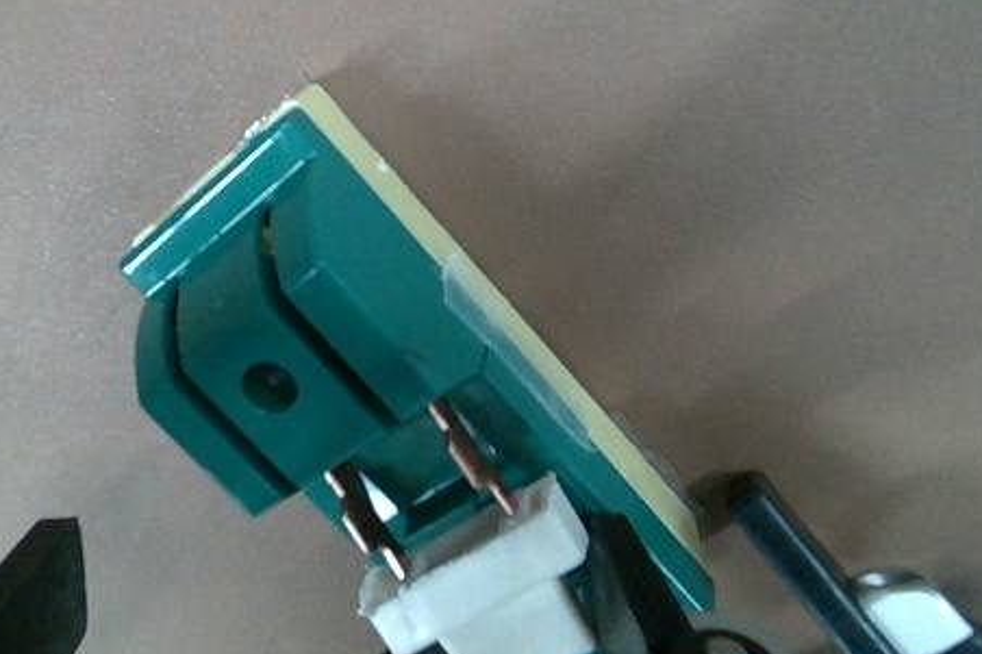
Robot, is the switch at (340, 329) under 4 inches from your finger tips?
yes
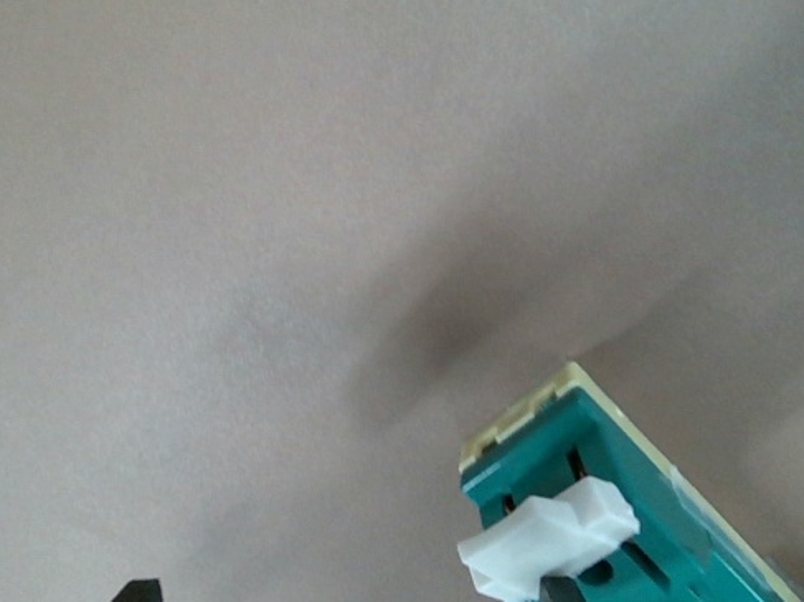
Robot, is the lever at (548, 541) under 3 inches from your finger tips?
yes
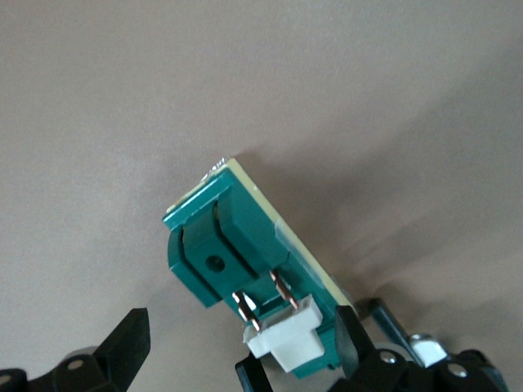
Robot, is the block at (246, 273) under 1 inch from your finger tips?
no
